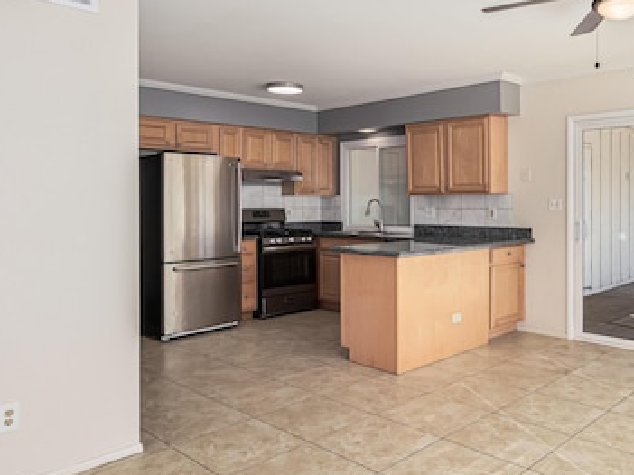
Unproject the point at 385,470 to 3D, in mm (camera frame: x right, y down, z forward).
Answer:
(338, 1091, 2827)

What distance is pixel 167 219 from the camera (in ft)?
18.2

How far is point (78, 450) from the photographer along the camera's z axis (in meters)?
2.93

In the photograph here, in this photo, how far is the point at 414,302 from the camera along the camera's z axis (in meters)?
4.37

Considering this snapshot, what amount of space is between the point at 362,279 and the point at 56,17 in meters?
2.68

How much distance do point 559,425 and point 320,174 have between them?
180 inches

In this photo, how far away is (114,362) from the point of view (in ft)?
9.83

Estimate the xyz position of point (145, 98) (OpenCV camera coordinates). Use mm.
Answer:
(-1614, -1348, 5748)

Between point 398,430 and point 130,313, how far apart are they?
5.05 feet

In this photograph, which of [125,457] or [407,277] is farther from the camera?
[407,277]

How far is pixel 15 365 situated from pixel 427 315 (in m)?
2.75

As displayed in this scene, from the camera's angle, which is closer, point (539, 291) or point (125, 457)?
point (125, 457)

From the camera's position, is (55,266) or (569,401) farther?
(569,401)

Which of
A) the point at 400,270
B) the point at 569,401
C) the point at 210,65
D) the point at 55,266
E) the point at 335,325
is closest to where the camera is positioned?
the point at 55,266

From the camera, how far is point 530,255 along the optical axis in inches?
210

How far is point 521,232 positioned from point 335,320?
2.15m

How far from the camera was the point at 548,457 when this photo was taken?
285 cm

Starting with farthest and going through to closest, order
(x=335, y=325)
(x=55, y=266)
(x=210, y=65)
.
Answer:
(x=335, y=325), (x=210, y=65), (x=55, y=266)

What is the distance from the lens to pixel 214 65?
497 centimetres

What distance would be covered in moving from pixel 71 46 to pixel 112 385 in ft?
5.27

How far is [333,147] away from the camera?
730 centimetres

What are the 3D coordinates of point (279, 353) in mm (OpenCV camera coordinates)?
(-288, 943, 5007)

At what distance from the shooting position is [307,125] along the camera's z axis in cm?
702
